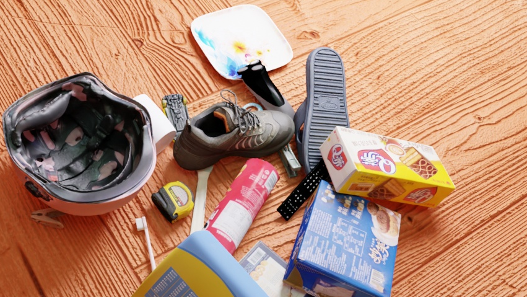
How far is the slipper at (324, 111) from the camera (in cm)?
109.6
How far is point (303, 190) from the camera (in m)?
1.028
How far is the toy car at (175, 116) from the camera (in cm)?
108.3
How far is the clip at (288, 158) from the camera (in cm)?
107.2
